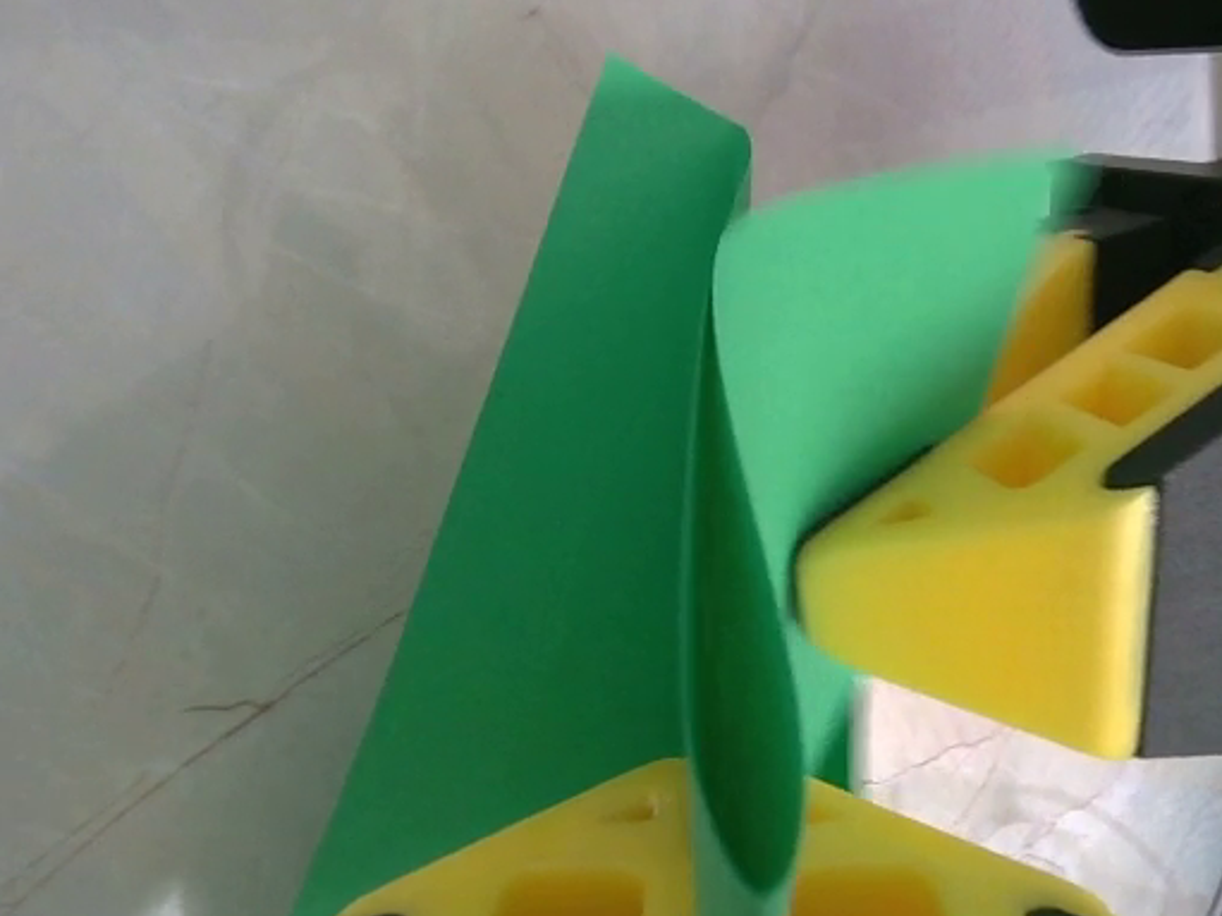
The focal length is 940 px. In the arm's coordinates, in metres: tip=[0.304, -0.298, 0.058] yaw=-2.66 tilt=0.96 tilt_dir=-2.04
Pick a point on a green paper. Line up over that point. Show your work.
Green paper: pixel (601, 627)
Where the gripper would land: (486, 749)
Gap right in the image ≈ 0.016 m
Gap up in the image ≈ 0.013 m
Image right, in the arm's axes = (cos(yaw), sin(yaw)) = (cos(-2.66), sin(-2.66)) = (-0.886, -0.463)
Image up, in the arm's axes = (-sin(yaw), cos(yaw)) = (0.463, -0.886)
Move = gap right × image right + gap up × image up = 0.016 × (-0.886, -0.463) + 0.013 × (0.463, -0.886) = (-0.008, -0.019) m
New position = tip + move = (0.304, -0.298) + (-0.008, -0.019) = (0.296, -0.317) m
Distance to move = √((-0.008)² + (-0.019)²) = 0.021 m
Lined up to begin with (within 0.02 m)? 0.021 ≥ 0.02, so no
